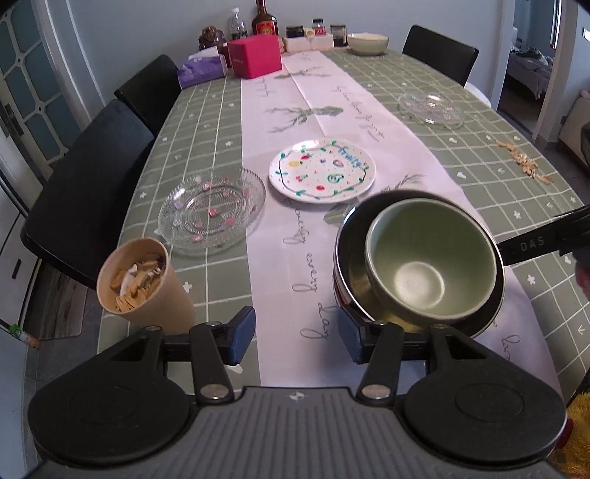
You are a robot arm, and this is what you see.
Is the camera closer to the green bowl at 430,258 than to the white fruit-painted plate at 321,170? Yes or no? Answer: yes
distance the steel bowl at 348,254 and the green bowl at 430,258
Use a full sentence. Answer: The green bowl at 430,258 lies at a distance from the steel bowl at 348,254 of about 71 millimeters.
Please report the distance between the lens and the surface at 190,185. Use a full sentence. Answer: The depth of the surface at 190,185 is 388 millimeters.
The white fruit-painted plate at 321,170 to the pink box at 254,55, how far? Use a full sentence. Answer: The 3D distance between the white fruit-painted plate at 321,170 and the pink box at 254,55 comes to 517 millimeters.
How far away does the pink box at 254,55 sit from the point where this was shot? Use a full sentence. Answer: By my estimate, the pink box at 254,55 is 623 millimeters from the camera.
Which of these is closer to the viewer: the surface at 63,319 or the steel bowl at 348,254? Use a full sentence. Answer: Comparing the surface at 63,319 and the steel bowl at 348,254, the smaller distance from the camera belongs to the steel bowl at 348,254.
